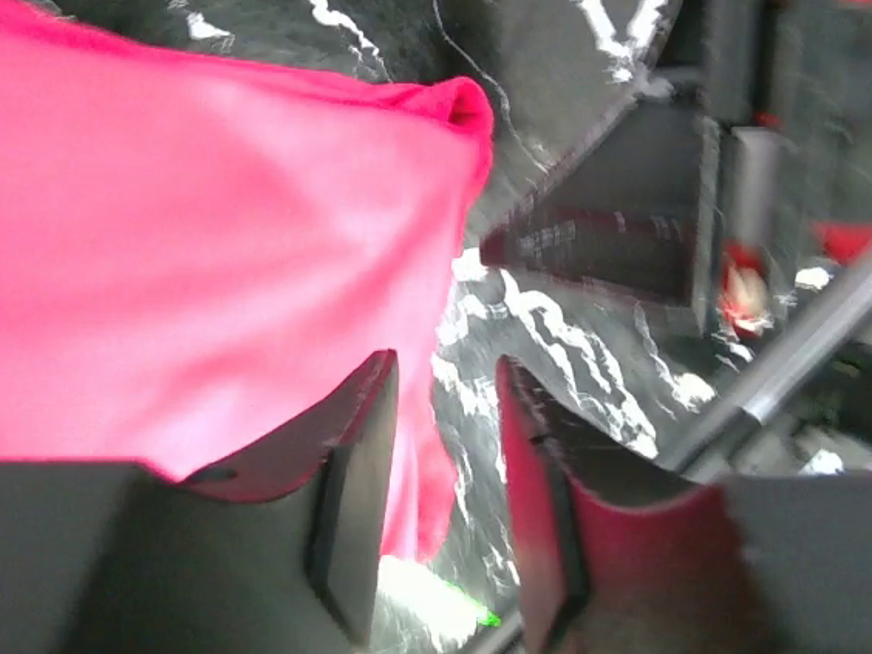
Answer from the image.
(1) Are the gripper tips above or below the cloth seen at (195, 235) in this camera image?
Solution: below
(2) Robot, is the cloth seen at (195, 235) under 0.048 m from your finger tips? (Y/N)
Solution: N
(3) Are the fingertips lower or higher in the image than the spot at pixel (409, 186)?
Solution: lower
